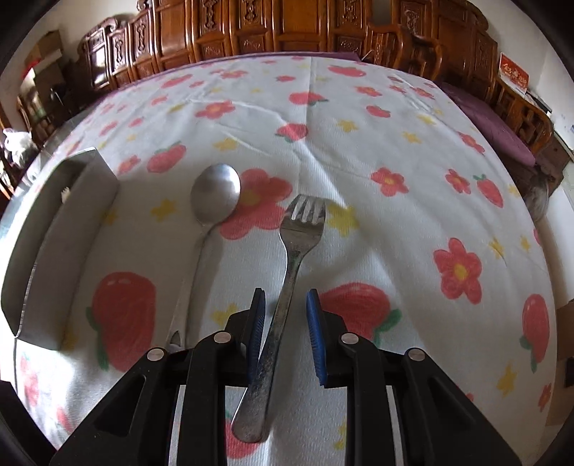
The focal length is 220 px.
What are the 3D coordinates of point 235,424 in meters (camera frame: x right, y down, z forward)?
(-0.028, 0.103, 0.091)

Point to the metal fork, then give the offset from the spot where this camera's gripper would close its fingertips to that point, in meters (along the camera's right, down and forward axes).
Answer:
(305,222), offset (0.012, -0.050, 0.015)

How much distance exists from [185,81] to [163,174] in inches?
13.09

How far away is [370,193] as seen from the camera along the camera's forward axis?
16.8 cm

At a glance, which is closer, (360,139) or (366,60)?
(360,139)

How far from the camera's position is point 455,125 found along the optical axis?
242mm

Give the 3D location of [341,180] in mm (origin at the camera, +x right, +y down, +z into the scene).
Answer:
(46, -51, 175)

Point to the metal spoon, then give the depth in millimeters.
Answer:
(215, 196), 159 millimeters

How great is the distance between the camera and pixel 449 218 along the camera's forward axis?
0.155m

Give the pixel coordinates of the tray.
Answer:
[61,229]

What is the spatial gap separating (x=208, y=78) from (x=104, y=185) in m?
0.323

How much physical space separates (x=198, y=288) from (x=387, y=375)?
119mm

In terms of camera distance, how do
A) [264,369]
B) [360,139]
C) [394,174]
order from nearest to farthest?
1. [264,369]
2. [394,174]
3. [360,139]

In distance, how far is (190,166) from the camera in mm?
193

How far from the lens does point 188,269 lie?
141 mm

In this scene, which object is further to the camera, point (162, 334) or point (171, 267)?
point (171, 267)

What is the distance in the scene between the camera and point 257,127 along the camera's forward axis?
21.9 cm

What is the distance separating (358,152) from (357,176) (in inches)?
1.42

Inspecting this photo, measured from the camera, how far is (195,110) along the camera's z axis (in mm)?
258

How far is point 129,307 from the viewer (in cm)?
12.7

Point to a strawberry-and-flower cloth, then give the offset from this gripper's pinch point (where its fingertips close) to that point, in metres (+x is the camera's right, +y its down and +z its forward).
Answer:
(359,143), offset (0.074, -0.137, 0.072)
